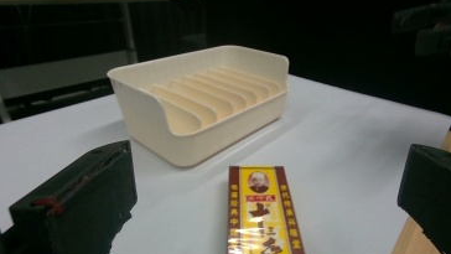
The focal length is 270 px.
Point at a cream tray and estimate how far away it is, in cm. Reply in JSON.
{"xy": [200, 97], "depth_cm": 36.7}
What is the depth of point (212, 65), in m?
0.457
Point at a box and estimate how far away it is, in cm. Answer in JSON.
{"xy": [265, 253], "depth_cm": 19.8}
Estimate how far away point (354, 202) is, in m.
0.281
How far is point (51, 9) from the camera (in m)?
1.579
